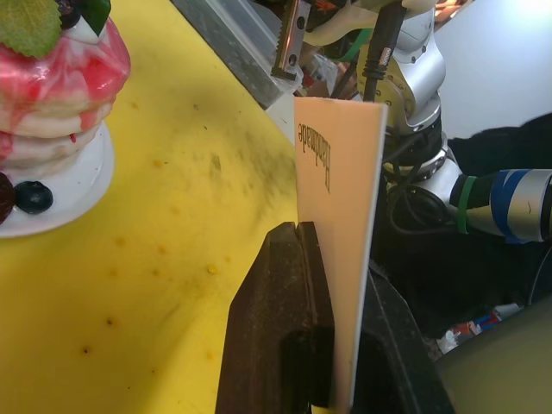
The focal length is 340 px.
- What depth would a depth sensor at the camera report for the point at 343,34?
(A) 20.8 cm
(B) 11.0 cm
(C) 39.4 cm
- (A) 20.8 cm
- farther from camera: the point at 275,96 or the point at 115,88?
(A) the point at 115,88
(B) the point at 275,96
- (B) the point at 275,96
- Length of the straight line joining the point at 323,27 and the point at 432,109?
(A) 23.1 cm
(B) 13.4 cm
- (B) 13.4 cm
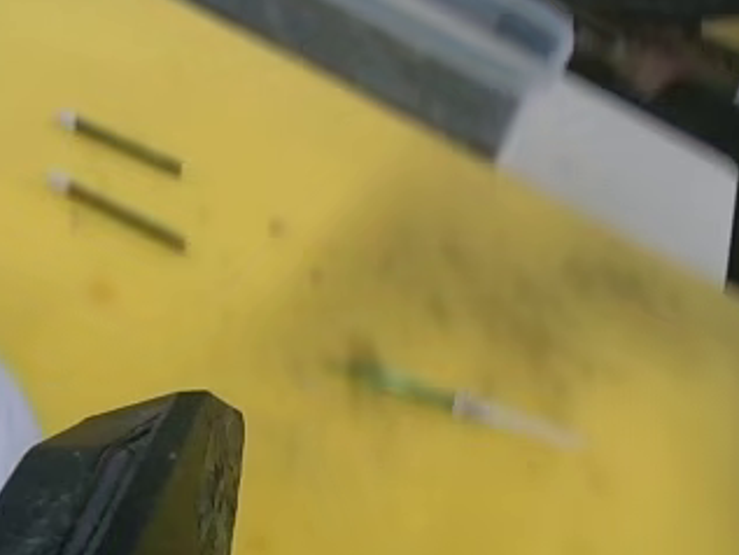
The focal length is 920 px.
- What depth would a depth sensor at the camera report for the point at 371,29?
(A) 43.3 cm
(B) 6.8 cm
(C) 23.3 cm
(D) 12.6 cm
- (A) 43.3 cm
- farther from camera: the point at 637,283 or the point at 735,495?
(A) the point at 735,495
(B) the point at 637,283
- (B) the point at 637,283
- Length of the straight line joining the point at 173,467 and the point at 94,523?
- 1.0 cm
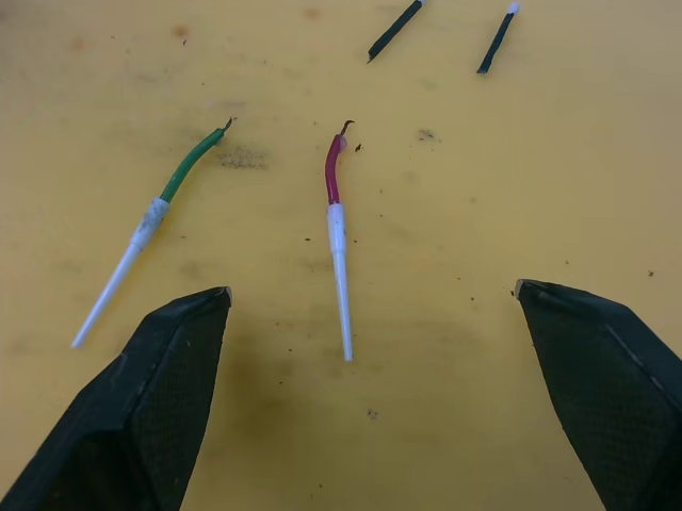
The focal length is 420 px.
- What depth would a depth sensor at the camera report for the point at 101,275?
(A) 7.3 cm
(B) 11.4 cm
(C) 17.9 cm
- (B) 11.4 cm
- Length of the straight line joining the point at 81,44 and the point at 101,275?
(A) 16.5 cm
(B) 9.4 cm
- (B) 9.4 cm
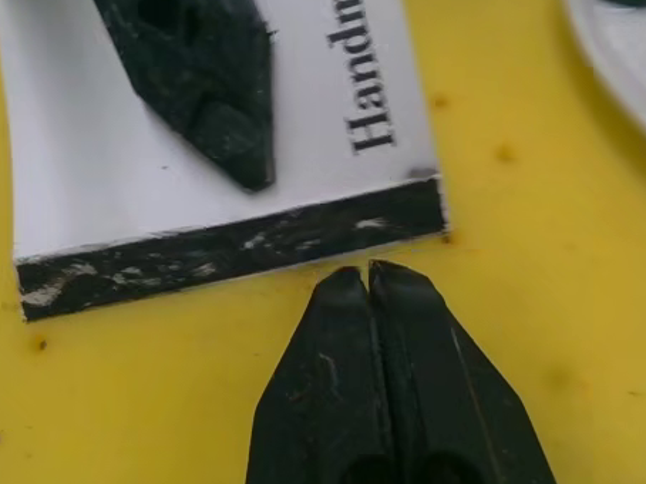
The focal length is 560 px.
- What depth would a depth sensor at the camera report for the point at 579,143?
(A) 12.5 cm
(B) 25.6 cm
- (A) 12.5 cm
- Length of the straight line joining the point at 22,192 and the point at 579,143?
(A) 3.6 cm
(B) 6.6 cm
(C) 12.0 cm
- (C) 12.0 cm
